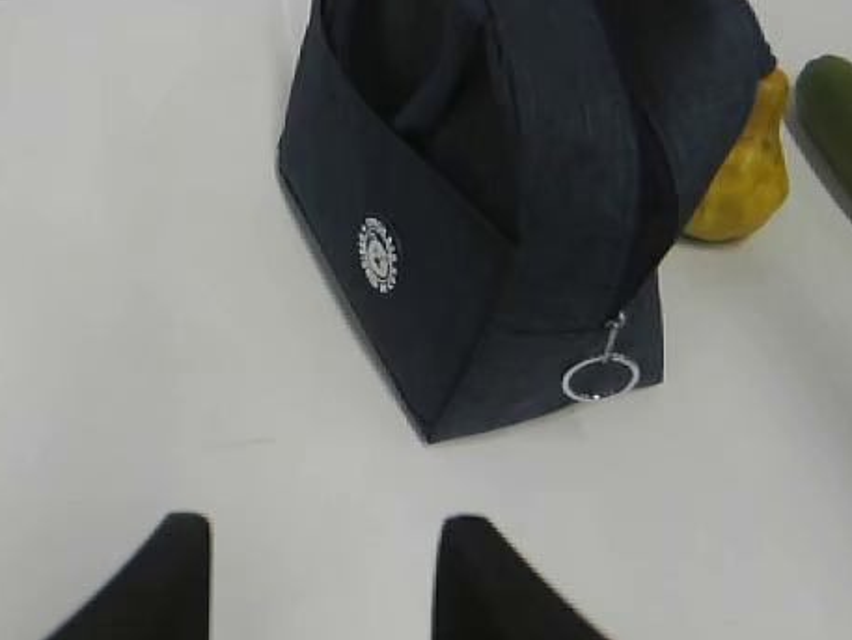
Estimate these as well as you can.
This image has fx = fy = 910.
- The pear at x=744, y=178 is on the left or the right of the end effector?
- Right for the pear at x=744, y=178.
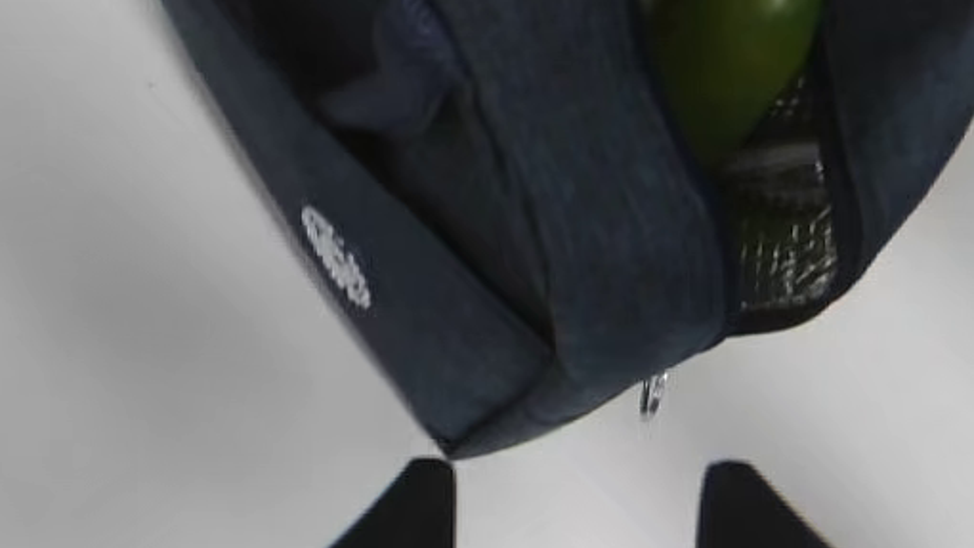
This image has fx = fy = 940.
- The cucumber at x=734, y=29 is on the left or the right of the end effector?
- Right for the cucumber at x=734, y=29.
